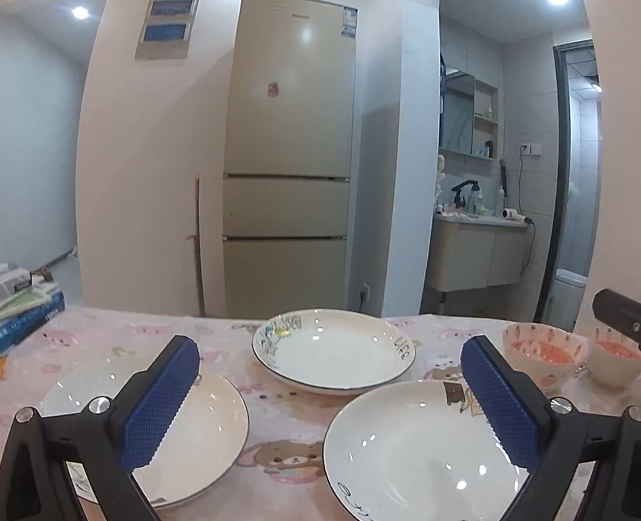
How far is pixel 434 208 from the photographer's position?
1510 millimetres

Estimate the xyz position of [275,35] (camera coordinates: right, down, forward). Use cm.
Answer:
(-19.3, -90.7, 103.3)

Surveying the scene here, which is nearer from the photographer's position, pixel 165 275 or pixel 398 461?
pixel 398 461

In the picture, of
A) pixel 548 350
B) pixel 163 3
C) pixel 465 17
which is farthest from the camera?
pixel 465 17

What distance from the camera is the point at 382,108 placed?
149.3 cm

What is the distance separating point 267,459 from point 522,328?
36.2 cm

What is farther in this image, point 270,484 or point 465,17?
point 465,17

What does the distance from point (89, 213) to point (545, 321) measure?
10.760ft

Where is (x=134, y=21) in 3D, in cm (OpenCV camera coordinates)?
(-109.9, -135.6, 119.1)

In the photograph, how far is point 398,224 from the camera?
1475 millimetres

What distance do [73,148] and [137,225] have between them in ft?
8.633

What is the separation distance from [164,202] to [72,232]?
2.728 metres

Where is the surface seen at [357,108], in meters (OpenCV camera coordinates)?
(0.215, -0.907, 1.723)

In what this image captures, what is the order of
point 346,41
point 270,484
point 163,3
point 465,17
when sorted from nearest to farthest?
1. point 270,484
2. point 346,41
3. point 163,3
4. point 465,17

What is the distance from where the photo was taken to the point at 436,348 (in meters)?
0.433

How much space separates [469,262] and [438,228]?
0.281 meters

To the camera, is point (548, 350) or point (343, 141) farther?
point (343, 141)

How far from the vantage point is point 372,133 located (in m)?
1.620

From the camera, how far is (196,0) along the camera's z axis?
1.255m

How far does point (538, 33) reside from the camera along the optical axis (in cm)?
146.4

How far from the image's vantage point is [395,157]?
1414mm

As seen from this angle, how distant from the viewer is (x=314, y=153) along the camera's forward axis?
121.1cm

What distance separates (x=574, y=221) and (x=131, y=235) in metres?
3.922
